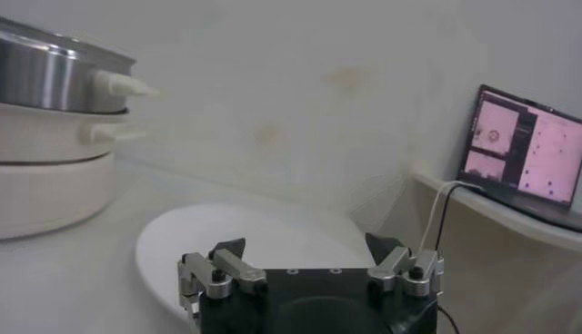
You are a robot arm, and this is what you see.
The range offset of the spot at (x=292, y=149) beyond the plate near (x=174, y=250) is 365 millimetres.
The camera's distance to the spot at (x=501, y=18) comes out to 736 millimetres.
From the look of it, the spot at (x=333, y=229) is 649 millimetres from the camera.
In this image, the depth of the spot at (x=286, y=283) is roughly 153 millimetres.
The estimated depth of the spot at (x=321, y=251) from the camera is 490 millimetres.
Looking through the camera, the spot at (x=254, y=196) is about 716 millimetres away.
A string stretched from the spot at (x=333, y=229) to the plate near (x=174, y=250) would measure 365 millimetres.
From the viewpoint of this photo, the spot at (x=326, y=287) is 150 millimetres away.
